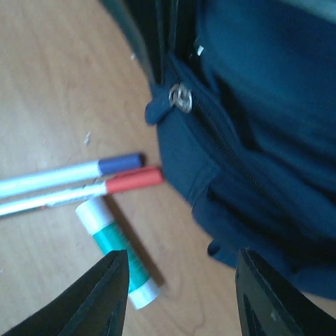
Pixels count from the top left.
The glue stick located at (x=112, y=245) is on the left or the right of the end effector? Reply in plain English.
To line up with the glue stick located at (x=112, y=245), the gripper must shift left.

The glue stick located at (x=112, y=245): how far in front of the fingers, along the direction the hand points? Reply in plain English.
Along the tool axis, the glue stick located at (x=112, y=245) sits beyond the tool tip by 7 cm.

